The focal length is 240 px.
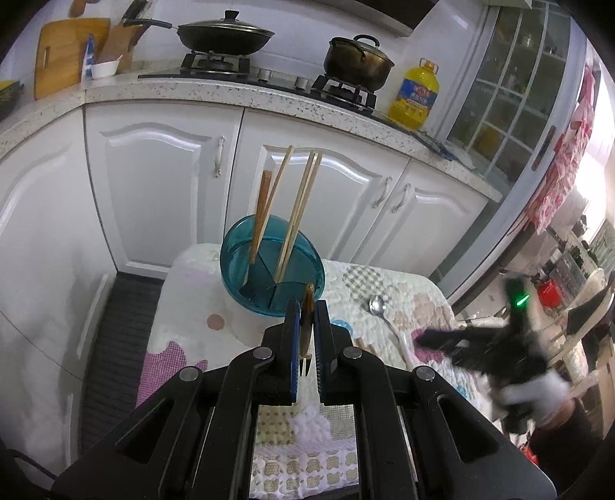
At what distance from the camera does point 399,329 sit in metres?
0.401

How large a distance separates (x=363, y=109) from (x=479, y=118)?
66.3 cm

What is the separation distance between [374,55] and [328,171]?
1.396 feet

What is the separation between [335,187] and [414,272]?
1.952 ft

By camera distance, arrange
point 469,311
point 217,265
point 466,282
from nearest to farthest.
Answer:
point 217,265
point 466,282
point 469,311

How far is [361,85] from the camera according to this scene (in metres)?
0.605

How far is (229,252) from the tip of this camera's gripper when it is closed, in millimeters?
154

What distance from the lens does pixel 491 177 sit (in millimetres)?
723

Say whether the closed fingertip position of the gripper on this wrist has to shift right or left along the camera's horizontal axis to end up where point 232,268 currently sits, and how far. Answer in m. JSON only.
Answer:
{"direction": "left", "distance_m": 0.082}

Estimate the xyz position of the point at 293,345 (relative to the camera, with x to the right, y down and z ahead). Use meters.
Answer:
(-0.004, 0.036, 0.085)

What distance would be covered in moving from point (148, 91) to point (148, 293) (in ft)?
2.380

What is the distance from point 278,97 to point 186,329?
1.495 feet

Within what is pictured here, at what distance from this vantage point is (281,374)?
0.234 ft

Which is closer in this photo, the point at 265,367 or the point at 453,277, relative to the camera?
the point at 265,367

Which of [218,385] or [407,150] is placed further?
[407,150]

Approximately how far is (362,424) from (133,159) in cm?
68.2

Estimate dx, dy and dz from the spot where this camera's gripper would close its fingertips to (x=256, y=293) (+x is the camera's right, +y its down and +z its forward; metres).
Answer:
(-0.055, 0.014, 0.142)

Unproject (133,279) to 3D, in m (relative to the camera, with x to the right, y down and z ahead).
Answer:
(-0.702, 0.113, 0.787)

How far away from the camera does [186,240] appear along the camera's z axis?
688 mm

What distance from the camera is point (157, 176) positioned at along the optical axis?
516 millimetres

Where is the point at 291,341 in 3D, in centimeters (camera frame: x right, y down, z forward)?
(-0.5, 3.5, 8.7)

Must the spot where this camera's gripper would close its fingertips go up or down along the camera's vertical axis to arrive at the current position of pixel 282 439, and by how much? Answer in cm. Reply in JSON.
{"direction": "down", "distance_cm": 19.4}

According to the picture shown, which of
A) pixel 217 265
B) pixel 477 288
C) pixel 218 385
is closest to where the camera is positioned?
pixel 218 385

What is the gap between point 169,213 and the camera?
0.606 metres

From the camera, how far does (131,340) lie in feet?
2.051

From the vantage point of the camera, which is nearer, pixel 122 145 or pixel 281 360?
pixel 281 360

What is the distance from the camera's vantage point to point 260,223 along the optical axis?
279mm
